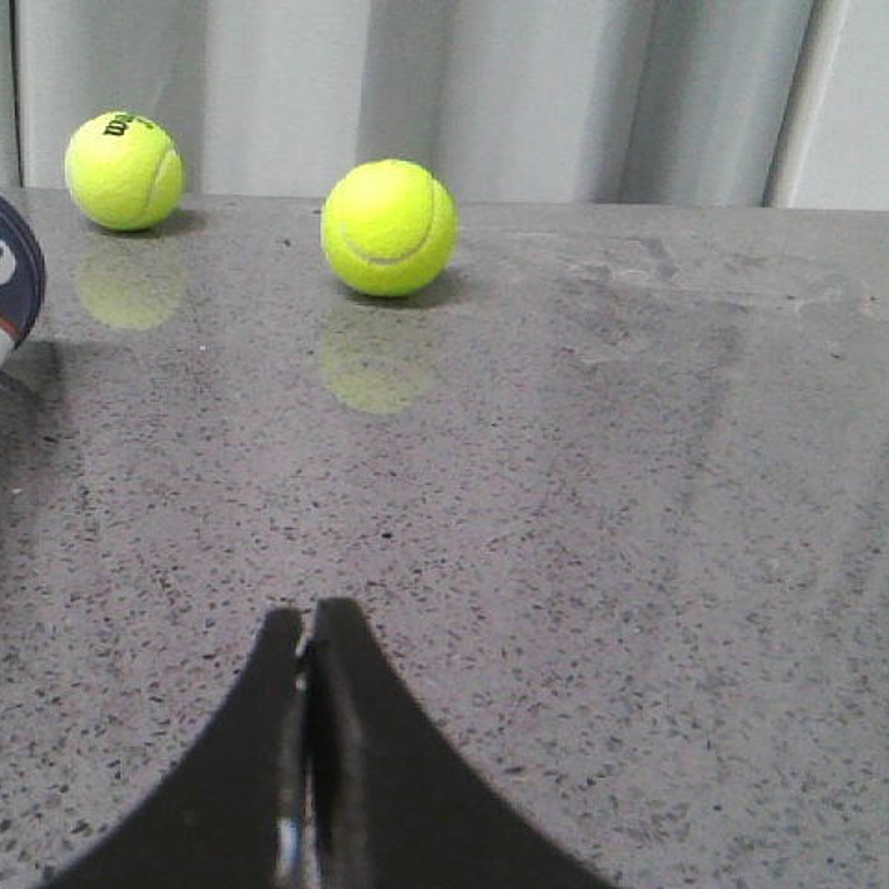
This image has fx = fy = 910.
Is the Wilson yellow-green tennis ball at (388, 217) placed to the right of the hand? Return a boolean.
true
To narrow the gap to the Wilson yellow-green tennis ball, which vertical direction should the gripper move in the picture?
up
